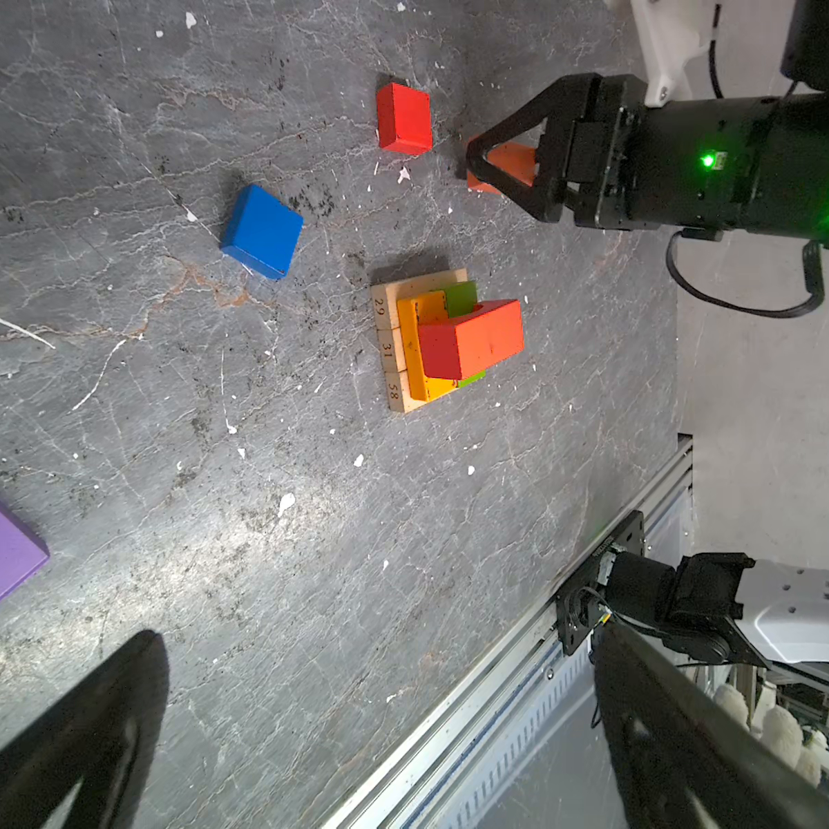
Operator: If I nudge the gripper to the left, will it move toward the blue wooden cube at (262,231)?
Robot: yes
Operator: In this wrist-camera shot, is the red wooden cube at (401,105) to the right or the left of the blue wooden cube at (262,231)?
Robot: right
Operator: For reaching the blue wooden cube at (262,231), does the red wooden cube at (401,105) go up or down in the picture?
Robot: down
